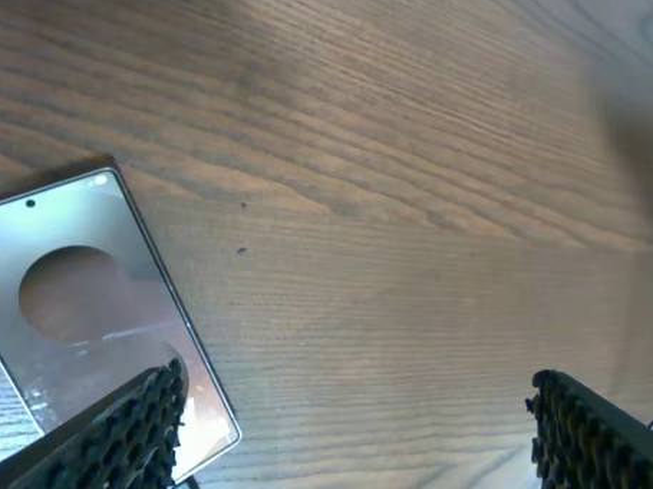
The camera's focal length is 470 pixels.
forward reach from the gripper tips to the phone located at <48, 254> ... 11.5 cm
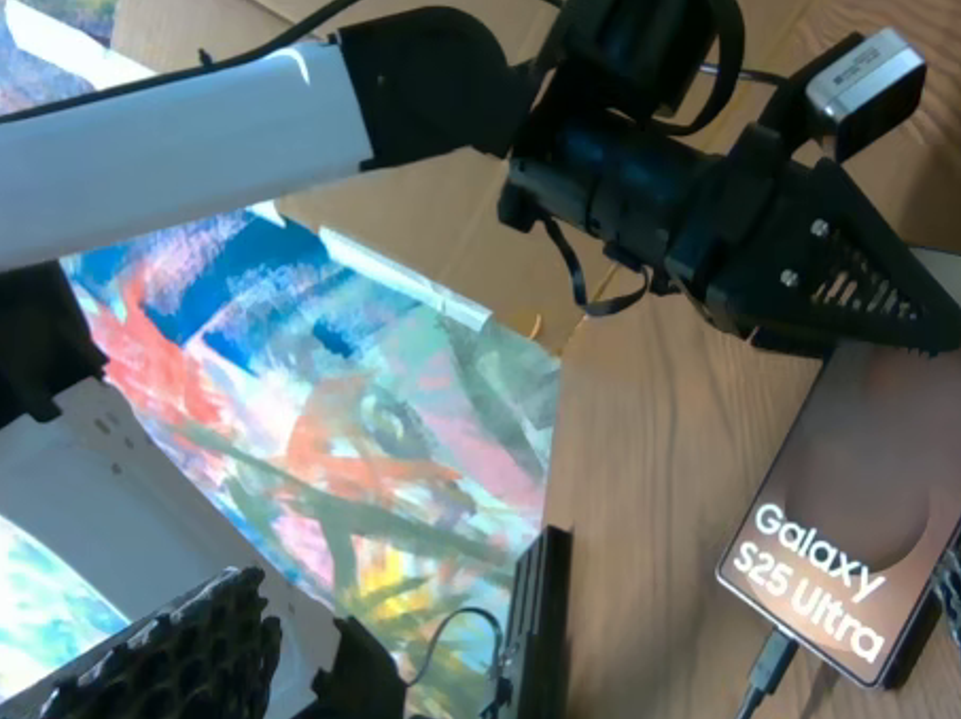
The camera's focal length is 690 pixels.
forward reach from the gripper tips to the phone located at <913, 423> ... 16.8 cm
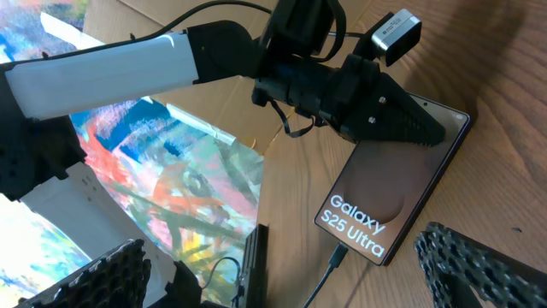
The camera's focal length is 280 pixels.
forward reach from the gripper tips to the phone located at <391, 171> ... 15.6 cm
